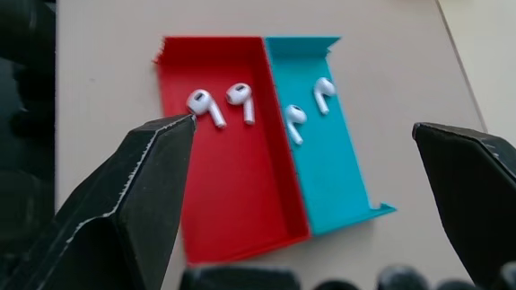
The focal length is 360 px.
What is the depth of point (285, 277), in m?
0.051
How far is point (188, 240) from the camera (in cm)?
21.7
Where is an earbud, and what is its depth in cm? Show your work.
Position in the image: (200, 101)
Opposite edges: (191, 93), (224, 125)
Size in the image = √((224 − 191)² + (125 − 93)²) = 46 px
True size ≈ 3.1 cm
Distance = focal length × true size / size in the image = 360 × 3.1 / 46 = 24.3 cm
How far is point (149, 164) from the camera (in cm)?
6.8
